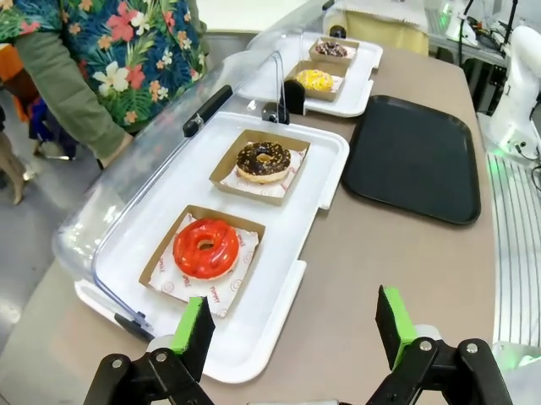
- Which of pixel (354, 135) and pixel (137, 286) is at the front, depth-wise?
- Pixel (137, 286)
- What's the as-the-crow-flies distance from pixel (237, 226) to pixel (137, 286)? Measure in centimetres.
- 17.4 centimeters
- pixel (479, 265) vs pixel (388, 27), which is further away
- Pixel (388, 27)
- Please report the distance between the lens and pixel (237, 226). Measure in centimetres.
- 44.3 centimeters
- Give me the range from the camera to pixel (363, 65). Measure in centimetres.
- 78.4 centimeters
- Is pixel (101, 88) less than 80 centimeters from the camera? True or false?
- True
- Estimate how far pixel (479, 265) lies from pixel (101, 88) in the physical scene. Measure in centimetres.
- 75.5 centimeters
